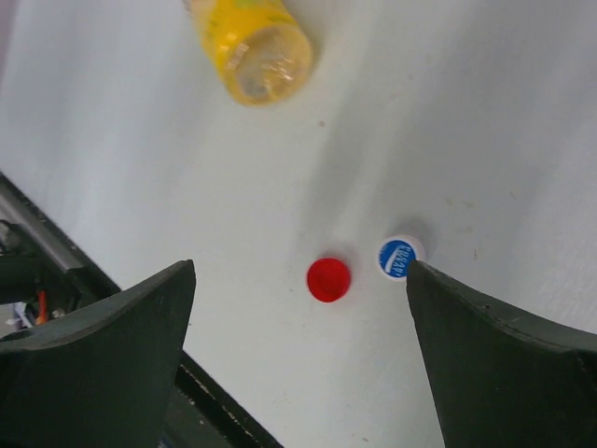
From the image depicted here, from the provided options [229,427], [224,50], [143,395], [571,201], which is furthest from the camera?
[229,427]

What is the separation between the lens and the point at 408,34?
0.25 meters

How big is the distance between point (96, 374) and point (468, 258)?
211 millimetres

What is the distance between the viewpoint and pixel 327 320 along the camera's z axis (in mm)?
276

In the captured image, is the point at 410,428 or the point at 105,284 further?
the point at 105,284

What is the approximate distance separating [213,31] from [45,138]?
38.8 cm

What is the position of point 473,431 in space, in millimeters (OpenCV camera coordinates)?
(43, 52, 91)

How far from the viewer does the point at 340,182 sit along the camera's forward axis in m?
0.27

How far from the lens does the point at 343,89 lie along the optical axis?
273 millimetres

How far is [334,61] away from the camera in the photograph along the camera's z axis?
0.908 feet

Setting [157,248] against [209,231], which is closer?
[209,231]

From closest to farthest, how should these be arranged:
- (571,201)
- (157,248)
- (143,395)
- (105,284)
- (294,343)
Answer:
1. (143,395)
2. (571,201)
3. (294,343)
4. (157,248)
5. (105,284)

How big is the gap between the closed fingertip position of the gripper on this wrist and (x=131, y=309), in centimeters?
7.0

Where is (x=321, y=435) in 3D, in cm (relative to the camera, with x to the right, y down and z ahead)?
(1.4, 16.1, 27.8)

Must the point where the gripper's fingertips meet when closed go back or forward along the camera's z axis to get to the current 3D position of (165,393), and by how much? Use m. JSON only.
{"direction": "back", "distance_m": 0.031}

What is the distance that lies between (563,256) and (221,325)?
265 mm

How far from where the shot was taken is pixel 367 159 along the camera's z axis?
26.3cm

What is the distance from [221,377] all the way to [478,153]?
27.9cm

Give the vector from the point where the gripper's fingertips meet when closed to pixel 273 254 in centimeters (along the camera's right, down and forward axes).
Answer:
(-2.3, 0.6, 15.3)

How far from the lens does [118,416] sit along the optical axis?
0.291ft

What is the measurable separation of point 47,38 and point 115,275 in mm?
358

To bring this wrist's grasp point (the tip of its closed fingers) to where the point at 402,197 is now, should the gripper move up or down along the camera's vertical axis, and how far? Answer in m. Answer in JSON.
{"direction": "up", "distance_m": 0.036}

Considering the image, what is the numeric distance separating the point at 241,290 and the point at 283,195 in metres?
0.09

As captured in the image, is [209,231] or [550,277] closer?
[550,277]

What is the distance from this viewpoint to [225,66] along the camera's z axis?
248 mm

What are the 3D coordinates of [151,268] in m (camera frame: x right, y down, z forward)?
(-0.158, 0.044, 0.381)

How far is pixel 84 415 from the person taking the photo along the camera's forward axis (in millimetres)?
75
